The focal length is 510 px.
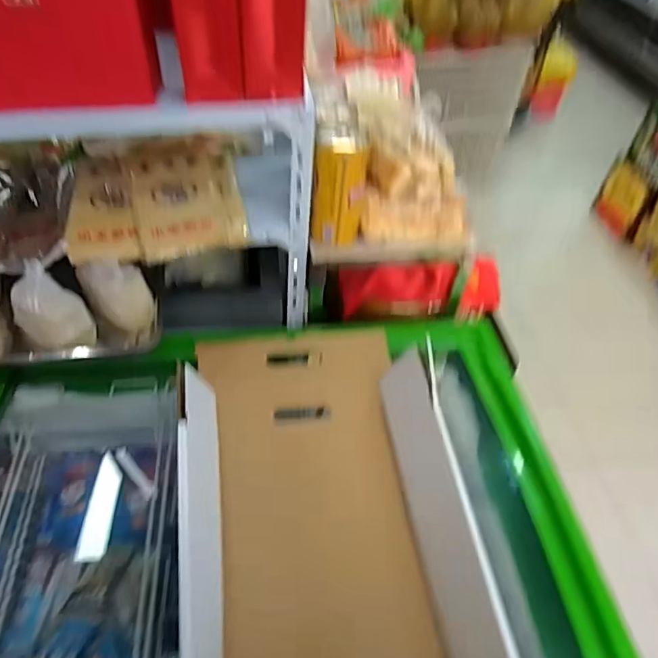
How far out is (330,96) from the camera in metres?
0.91

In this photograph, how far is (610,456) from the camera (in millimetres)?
1869

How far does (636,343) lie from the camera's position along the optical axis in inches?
90.19

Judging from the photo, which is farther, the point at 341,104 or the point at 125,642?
the point at 341,104

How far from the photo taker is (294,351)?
883mm

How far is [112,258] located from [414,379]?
21.01 inches

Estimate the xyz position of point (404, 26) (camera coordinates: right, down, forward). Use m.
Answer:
(0.299, -1.319, 2.437)

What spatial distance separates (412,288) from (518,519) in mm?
521

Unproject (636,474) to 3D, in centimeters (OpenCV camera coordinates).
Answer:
(99.1, 49.1, 180.8)

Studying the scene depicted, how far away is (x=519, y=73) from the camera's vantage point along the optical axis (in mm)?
2524

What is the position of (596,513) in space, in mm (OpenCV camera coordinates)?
(814, 584, 1681)

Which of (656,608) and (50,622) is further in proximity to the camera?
(656,608)

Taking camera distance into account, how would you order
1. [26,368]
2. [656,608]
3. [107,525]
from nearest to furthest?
[26,368] → [107,525] → [656,608]

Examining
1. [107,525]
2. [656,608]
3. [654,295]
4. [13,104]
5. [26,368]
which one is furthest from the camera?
[654,295]

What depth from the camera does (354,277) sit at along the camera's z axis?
1.11 meters

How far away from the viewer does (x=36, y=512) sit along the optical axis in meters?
0.94

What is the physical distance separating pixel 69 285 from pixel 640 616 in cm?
168.8

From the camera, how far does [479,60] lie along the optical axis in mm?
2428

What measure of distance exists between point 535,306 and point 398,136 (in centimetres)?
195.4

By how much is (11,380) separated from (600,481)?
1778 millimetres

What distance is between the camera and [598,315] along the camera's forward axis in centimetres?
249.0

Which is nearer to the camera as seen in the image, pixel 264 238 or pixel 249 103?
pixel 249 103

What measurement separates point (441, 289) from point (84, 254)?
0.70m
